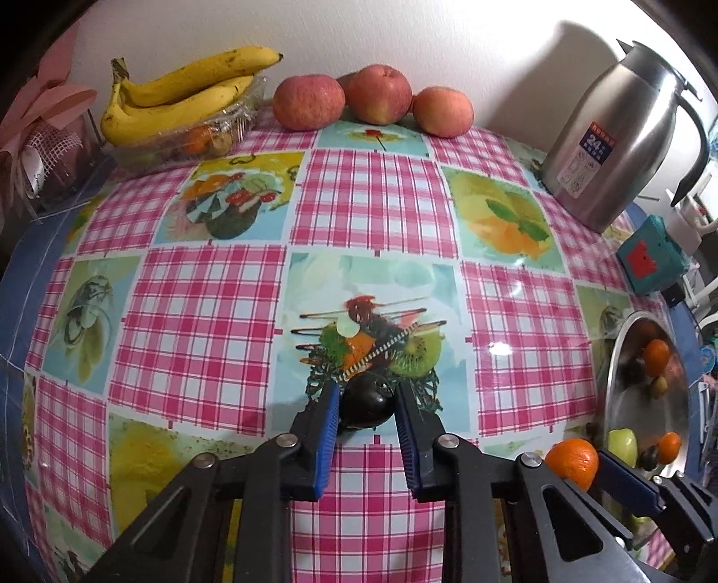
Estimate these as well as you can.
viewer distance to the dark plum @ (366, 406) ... 5 inches
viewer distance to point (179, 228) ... 7 inches
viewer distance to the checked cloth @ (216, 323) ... 6 inches
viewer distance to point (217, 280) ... 7 inches
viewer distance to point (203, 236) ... 7 inches
